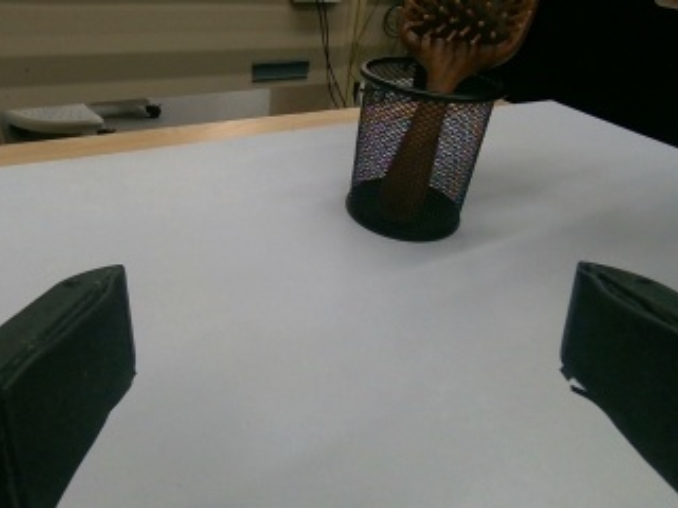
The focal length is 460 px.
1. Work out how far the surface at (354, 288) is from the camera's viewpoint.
26 cm
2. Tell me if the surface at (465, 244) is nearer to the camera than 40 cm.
yes
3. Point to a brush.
(458, 32)
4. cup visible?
yes
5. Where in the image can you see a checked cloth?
checked cloth not visible
